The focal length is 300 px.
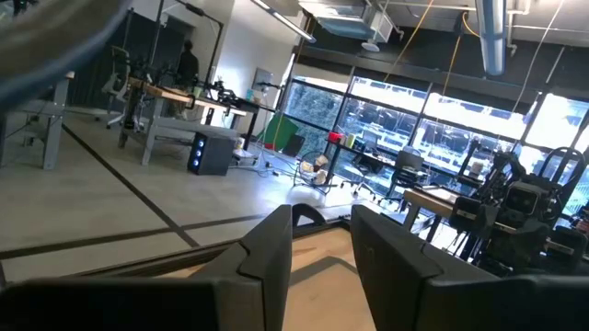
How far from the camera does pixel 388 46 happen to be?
4614mm

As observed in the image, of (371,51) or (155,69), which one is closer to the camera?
(155,69)

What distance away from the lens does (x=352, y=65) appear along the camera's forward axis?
4929mm

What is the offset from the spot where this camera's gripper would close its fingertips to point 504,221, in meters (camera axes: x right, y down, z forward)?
(0.367, 0.077, 0.425)

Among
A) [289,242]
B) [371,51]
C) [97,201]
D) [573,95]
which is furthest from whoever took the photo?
[371,51]

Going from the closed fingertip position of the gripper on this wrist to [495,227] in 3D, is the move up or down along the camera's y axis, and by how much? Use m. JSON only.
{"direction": "down", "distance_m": 0.087}

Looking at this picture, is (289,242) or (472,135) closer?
(289,242)

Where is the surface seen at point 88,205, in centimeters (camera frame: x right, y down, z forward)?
(-153.0, 27.4, 217.6)

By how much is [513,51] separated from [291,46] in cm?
330.2

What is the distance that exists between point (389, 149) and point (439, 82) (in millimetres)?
1162

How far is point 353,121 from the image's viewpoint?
16.029ft

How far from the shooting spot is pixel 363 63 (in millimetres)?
4827

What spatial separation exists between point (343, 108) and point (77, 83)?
391.3 centimetres

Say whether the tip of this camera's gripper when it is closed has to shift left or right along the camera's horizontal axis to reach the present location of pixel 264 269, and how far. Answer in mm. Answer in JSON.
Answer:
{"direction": "left", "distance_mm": 17}

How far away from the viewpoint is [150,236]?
81.04 inches

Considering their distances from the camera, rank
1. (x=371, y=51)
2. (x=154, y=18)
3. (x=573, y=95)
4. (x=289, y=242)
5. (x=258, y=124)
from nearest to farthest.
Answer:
(x=289, y=242)
(x=573, y=95)
(x=154, y=18)
(x=371, y=51)
(x=258, y=124)

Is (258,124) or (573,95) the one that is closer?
(573,95)

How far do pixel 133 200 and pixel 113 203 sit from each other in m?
0.179

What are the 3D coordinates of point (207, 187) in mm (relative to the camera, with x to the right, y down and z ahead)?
(-1006, 213, 3375)

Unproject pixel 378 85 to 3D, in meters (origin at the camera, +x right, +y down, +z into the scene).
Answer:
(1.301, -1.304, 4.704)

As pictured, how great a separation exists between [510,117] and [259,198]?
331.2cm

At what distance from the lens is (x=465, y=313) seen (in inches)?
1.83

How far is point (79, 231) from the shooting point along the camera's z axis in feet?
6.108

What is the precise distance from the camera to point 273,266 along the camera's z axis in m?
0.068

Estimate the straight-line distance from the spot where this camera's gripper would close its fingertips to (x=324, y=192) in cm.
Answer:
462.6

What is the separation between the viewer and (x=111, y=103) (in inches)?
170.91

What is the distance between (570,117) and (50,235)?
503.3cm
